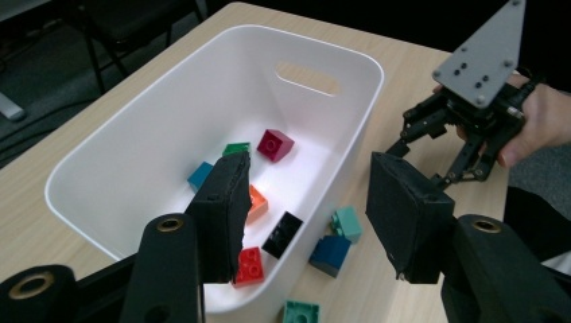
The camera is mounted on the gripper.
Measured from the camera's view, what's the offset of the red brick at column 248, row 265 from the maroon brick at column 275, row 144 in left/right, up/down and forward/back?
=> 2.4 cm to the left / 12.6 cm down / 8.2 cm back
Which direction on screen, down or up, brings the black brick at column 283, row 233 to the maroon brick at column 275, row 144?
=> Up
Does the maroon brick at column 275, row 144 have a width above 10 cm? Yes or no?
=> No
